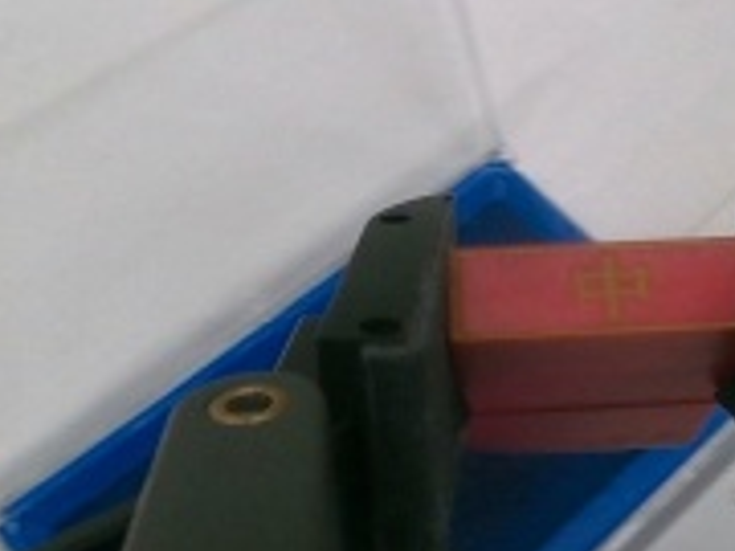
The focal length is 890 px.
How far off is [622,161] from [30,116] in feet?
0.504

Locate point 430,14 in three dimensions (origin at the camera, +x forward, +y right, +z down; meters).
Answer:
(0.261, 0.019, -0.074)

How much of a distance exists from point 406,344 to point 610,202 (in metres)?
0.155

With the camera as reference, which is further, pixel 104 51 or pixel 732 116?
pixel 104 51

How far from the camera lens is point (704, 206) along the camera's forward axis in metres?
0.220

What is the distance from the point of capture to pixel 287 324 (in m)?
0.194

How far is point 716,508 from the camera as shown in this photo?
7.07 inches

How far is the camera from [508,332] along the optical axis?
0.096m

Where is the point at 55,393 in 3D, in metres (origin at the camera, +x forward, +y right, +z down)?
(0.211, -0.068, 0.027)

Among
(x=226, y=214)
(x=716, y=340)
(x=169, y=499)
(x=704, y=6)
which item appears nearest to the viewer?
(x=169, y=499)

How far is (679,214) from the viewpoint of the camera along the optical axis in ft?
0.720

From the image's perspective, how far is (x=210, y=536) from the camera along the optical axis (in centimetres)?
6.4

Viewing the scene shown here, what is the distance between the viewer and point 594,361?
99mm

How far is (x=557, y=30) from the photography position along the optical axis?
254 millimetres

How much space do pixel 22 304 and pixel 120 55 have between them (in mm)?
77

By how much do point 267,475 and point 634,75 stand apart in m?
0.205

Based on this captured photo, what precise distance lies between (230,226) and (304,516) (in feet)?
0.556

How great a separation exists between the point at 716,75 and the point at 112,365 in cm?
17.5

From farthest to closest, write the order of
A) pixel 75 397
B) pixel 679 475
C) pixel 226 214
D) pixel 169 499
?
pixel 226 214, pixel 75 397, pixel 679 475, pixel 169 499

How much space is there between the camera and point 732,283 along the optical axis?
96 millimetres

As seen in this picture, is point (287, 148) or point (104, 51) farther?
point (104, 51)

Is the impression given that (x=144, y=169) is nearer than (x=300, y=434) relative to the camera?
No

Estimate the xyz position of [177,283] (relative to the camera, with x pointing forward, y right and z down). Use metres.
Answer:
(0.223, -0.043, 0.003)
